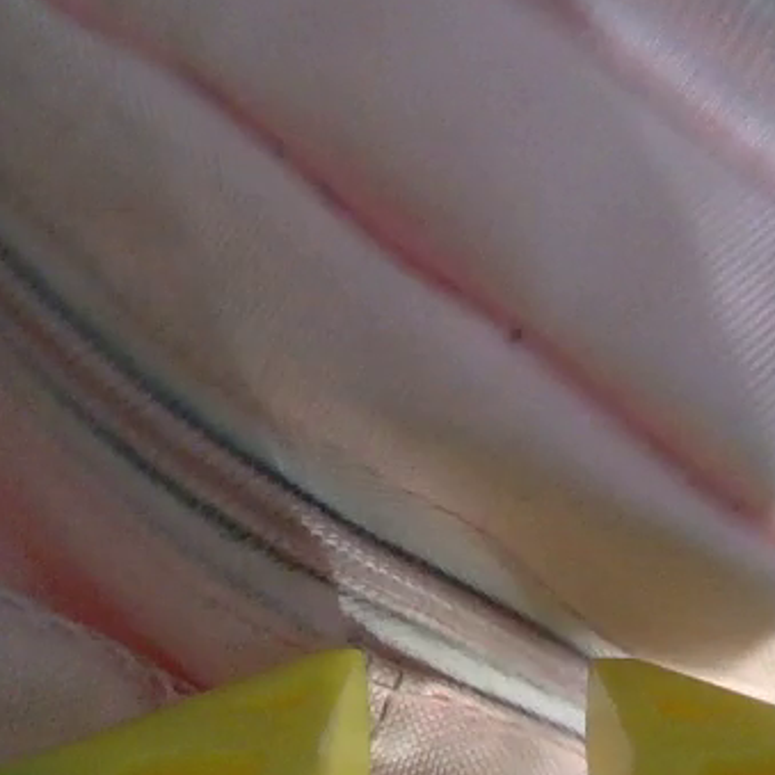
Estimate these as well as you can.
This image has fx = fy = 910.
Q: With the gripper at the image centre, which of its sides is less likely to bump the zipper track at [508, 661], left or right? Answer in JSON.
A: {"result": "left"}
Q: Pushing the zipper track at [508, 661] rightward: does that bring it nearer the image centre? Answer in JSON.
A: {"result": "no"}
